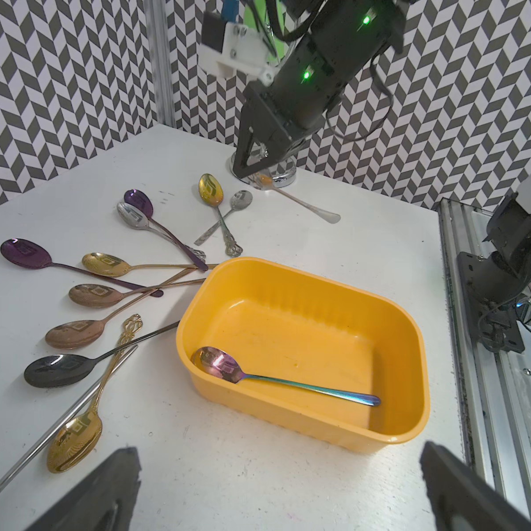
The arm's lateral step to align the jaws with the storage box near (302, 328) is five centimetres right.
The lateral move that lines the hand up with the black spoon near (60, 369) is twenty centimetres left.
The distance separating the gold spoon near (75, 441) from the fingertips is twenty-four centimetres.
Along the gripper's pointing direction, the black spoon near (60, 369) lies ahead of the fingertips by sixteen centimetres.
Projected onto the approach axis, the distance from the fingertips to the storage box comes to twenty-five centimetres.
